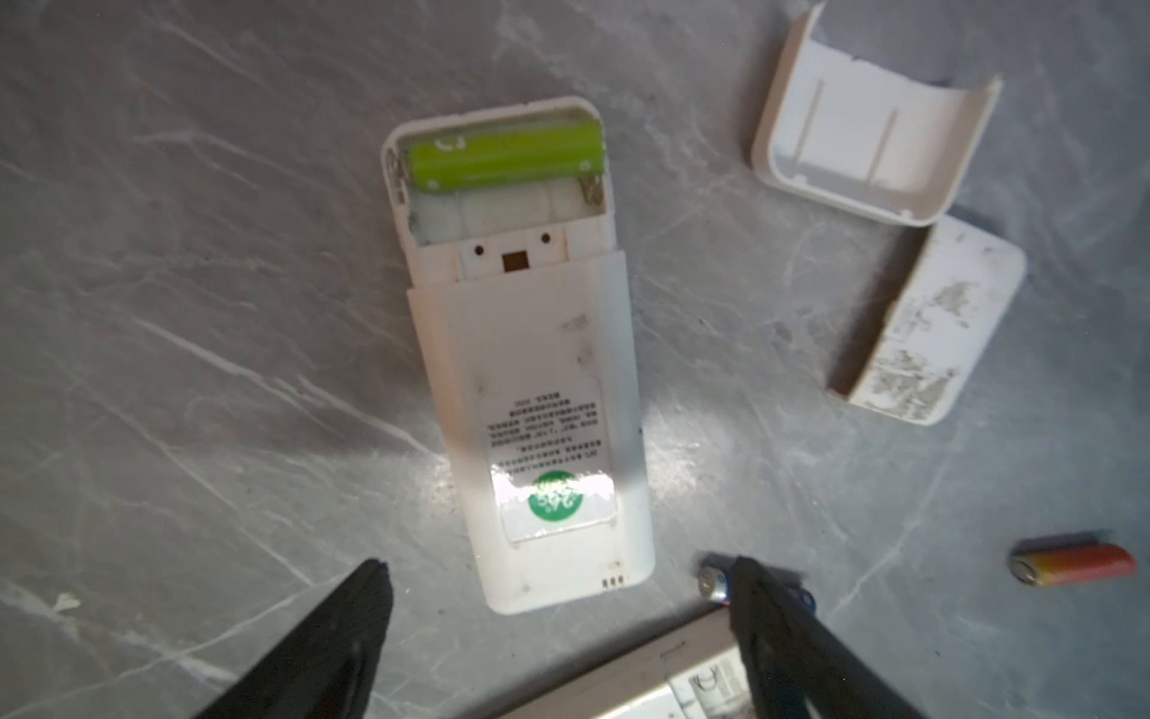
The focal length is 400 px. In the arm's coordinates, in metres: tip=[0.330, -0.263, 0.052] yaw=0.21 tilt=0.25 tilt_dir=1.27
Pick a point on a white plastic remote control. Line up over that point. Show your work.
White plastic remote control: at (529, 348)
Where the gripper would land: (548, 527)
Offset right in the picture ≈ -0.005 m
Offset up in the picture ≈ 0.049 m
Picture right, in the arm's axes = (cos(yaw), sin(yaw)) = (cos(0.21), sin(0.21)) = (0.978, 0.208)
Picture up, in the arm's axes = (-sin(yaw), cos(yaw)) = (-0.208, 0.978)
Move = offset right * picture right + offset up * picture up = -0.005 * (0.978, 0.208) + 0.049 * (-0.208, 0.978) = (-0.015, 0.047) m
Target = tip + move = (0.330, -0.263) + (-0.015, 0.047) = (0.315, -0.216) m
Distance to move = sqrt((-0.015)^2 + 0.047^2) = 0.049 m
Lined up already (within 0.02 m)? 0.049 >= 0.02, so no
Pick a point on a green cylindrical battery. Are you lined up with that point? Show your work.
Green cylindrical battery: at (504, 156)
Where the gripper would land: (548, 527)
Offset right in the picture ≈ -0.009 m
Offset up in the picture ≈ 0.091 m
Picture right, in the arm's axes = (cos(yaw), sin(yaw)) = (cos(0.21), sin(0.21)) = (0.978, 0.208)
Picture up, in the arm's axes = (-sin(yaw), cos(yaw)) = (-0.208, 0.978)
Move = offset right * picture right + offset up * picture up = -0.009 * (0.978, 0.208) + 0.091 * (-0.208, 0.978) = (-0.028, 0.087) m
Target = tip + move = (0.330, -0.263) + (-0.028, 0.087) = (0.302, -0.176) m
Distance to move = sqrt((-0.028)^2 + 0.087^2) = 0.091 m
Lined up (within 0.02 m)? 0.091 >= 0.02, so no
